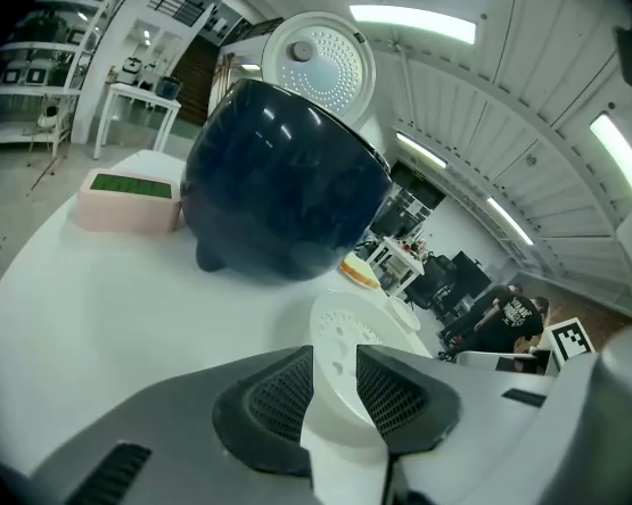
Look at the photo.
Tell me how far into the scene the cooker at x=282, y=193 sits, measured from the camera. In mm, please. 147 mm
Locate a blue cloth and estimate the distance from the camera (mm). I can't see the blue cloth here.
